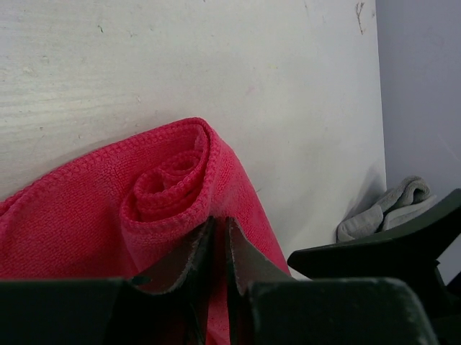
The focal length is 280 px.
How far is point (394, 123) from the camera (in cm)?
55.5
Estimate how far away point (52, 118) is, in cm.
12.4
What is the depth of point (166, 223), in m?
0.119
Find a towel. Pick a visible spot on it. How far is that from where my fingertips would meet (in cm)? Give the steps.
Where the fingertips would meet: pixel (219, 221), depth: about 14.8 cm
Towel: pixel (112, 210), depth: about 14.2 cm
Ahead = object depth - fingertip depth = 14.2 - 14.8 = -0.6 cm
Right of the fingertips: about -5.4 cm
Down from the fingertips: about -0.6 cm
Straight-line distance = sqrt(ahead^2 + right^2 + down^2) = sqrt((-0.6)^2 + (-5.4)^2 + (-0.6)^2) = 5.5 cm
